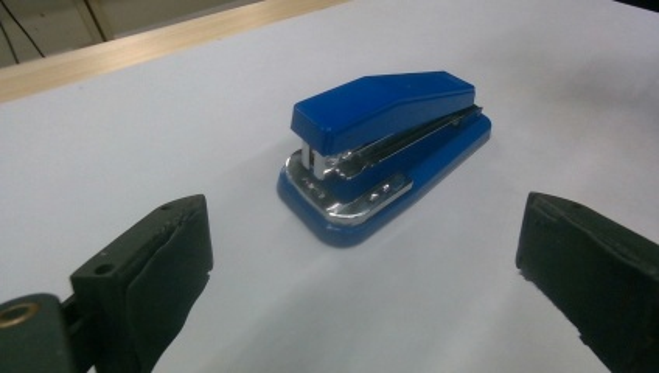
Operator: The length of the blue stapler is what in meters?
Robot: 0.113 meters.
